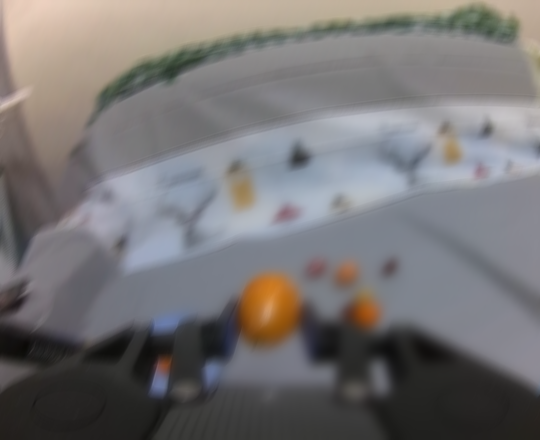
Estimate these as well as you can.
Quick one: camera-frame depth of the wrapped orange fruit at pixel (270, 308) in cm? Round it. Close to 12 cm.
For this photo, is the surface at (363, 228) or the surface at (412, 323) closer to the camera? the surface at (412, 323)
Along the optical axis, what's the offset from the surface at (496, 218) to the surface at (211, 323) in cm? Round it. Roughly -39 cm.
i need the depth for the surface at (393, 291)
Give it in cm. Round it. It's roughly 42 cm from the lens.
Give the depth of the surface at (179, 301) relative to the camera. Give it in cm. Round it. The surface at (179, 301) sits about 53 cm away.
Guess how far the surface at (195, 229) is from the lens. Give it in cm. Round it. About 73 cm from the camera.
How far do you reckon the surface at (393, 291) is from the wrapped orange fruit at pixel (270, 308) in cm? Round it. Close to 37 cm.
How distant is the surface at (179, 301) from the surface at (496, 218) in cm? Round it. I get 70 cm.
